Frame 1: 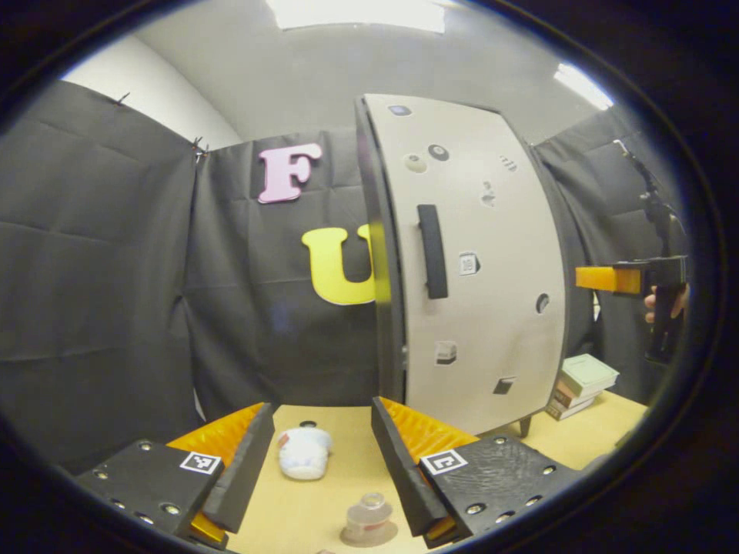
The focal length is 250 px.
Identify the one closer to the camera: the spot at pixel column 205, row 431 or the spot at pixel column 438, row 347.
The spot at pixel column 205, row 431.

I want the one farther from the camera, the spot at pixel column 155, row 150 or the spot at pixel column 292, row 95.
The spot at pixel column 292, row 95.

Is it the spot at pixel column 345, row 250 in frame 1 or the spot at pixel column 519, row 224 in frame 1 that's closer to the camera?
The spot at pixel column 519, row 224 in frame 1.

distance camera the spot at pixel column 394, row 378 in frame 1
~40.4 centimeters.

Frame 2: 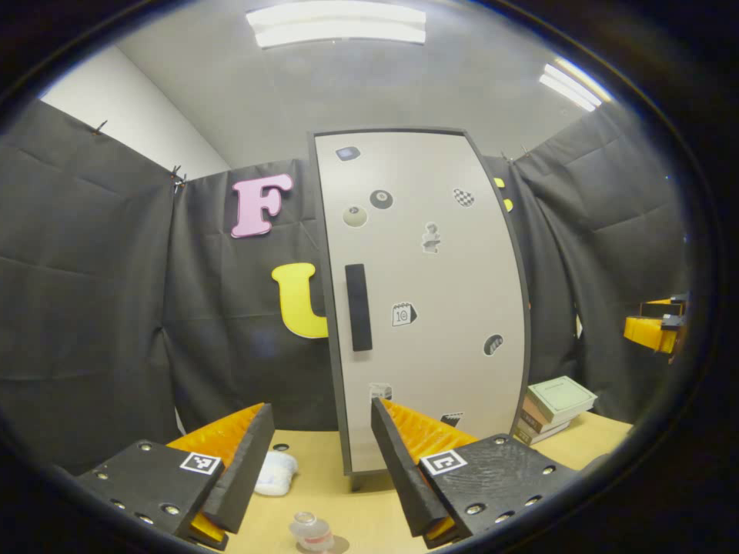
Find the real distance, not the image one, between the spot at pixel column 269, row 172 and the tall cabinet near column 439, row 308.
~112.9 centimeters.

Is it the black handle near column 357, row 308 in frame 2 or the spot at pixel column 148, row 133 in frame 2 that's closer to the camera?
The black handle near column 357, row 308 in frame 2.

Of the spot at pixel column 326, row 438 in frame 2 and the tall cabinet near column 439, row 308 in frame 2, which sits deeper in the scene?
The spot at pixel column 326, row 438 in frame 2.

